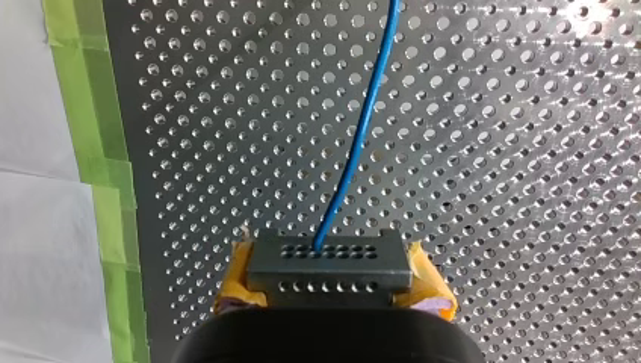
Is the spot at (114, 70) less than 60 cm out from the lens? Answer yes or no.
yes
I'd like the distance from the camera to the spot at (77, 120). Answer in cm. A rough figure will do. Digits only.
39
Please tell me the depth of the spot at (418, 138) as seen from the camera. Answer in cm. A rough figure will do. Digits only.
36
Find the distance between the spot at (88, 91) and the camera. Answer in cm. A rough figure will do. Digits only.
38
